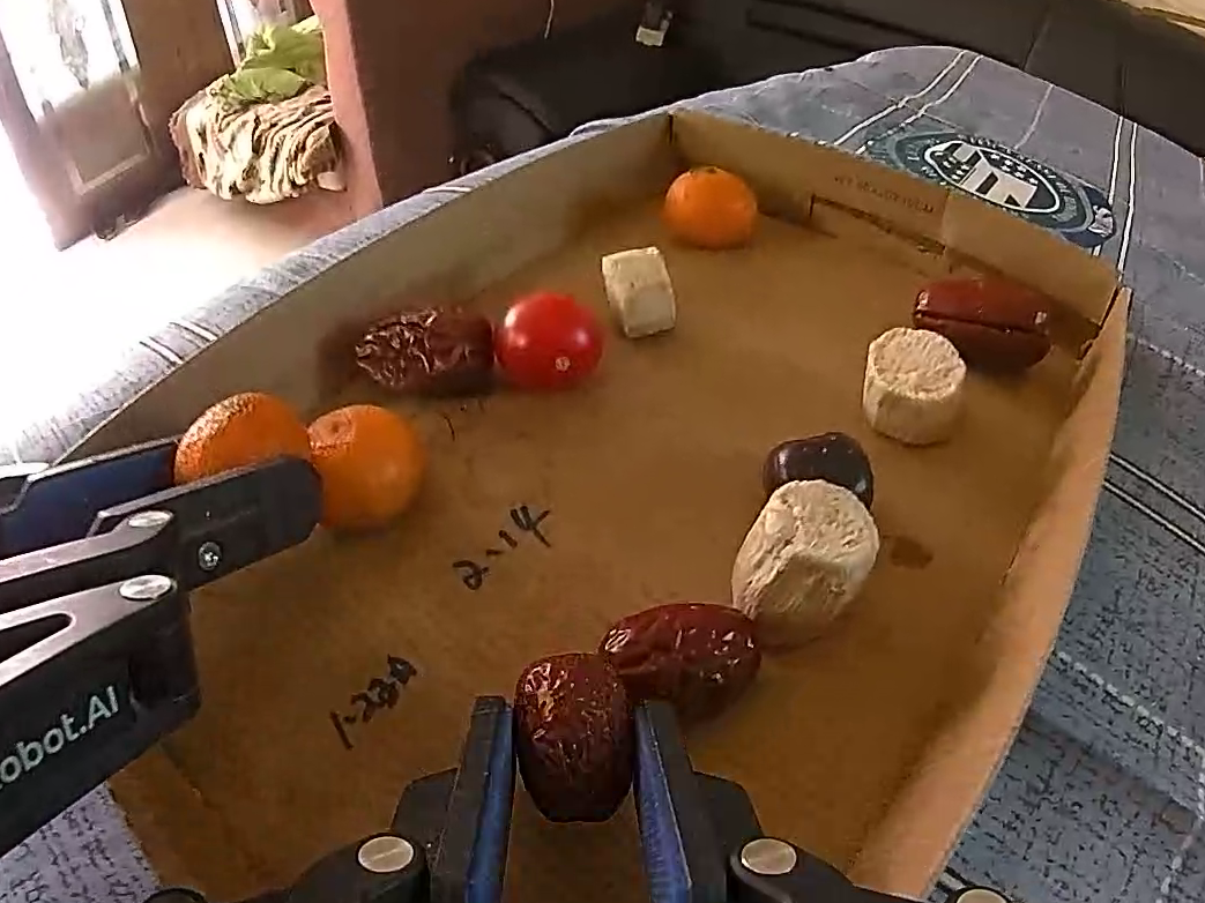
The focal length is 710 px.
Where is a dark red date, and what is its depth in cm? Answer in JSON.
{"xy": [693, 657], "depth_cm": 13.0}
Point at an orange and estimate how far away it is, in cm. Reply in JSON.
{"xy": [366, 454], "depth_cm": 16.1}
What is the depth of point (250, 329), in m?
0.19
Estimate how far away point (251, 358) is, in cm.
18.9
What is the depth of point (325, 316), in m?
0.20
